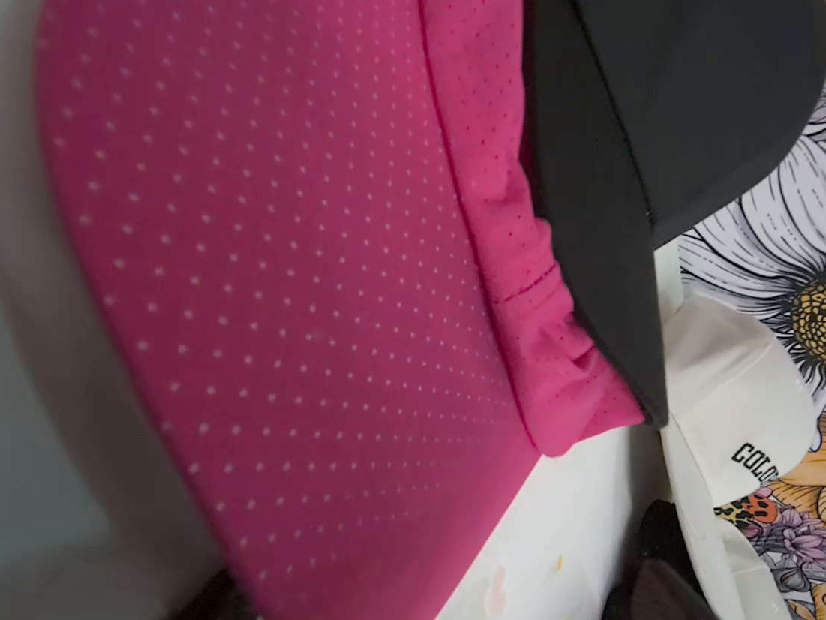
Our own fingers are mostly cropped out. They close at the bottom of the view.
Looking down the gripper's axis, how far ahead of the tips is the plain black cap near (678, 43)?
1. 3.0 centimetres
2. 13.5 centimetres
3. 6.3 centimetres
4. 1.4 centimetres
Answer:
2. 13.5 centimetres
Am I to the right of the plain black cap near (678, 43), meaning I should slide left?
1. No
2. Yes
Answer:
1. No
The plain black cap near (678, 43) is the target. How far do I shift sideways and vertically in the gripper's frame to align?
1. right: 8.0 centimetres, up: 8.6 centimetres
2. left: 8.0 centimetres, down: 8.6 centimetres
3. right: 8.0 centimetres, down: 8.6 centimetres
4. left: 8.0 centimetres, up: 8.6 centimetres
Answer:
1. right: 8.0 centimetres, up: 8.6 centimetres
